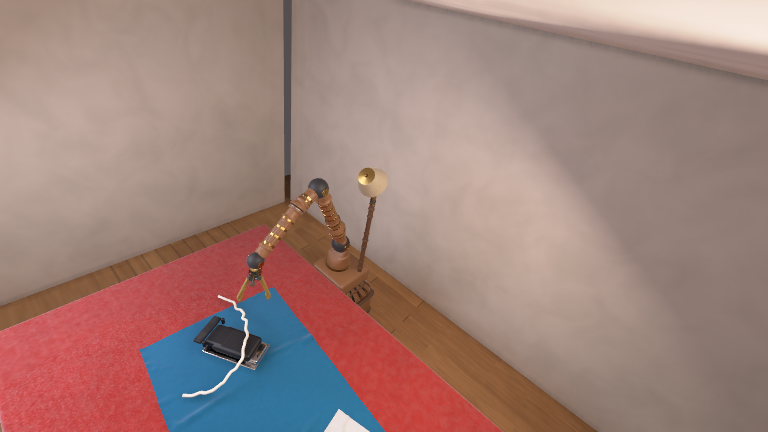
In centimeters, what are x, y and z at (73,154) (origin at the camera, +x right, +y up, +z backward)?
(-241.4, 47.8, -235.5)

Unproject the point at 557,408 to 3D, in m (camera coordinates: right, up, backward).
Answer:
(1.512, -1.678, -2.640)

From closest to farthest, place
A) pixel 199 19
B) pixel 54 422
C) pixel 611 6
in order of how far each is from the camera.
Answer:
pixel 611 6 < pixel 54 422 < pixel 199 19

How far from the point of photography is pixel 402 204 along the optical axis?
3.05 meters

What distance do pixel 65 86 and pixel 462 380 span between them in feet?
12.55

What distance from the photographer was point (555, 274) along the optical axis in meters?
2.30

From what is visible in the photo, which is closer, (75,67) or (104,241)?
(75,67)

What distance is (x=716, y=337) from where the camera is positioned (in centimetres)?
181.4

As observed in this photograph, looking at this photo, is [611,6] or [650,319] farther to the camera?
[650,319]

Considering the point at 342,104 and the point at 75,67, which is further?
the point at 342,104

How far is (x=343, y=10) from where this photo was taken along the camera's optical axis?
268.5 cm

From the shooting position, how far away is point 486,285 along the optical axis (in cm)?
274.2

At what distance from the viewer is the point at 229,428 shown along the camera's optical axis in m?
1.51

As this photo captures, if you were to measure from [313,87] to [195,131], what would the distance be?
1257mm

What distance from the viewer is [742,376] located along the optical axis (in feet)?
5.91

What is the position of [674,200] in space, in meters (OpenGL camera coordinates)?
(1.647, 0.088, -1.718)

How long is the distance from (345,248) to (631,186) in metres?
1.94

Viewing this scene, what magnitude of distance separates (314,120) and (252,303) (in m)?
2.17

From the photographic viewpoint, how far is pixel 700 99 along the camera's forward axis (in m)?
1.52

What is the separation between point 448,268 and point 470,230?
0.51 meters

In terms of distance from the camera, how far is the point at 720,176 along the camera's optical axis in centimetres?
157.0

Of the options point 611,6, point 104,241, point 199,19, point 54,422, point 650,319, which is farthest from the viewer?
point 104,241

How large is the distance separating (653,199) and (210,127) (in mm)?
3642
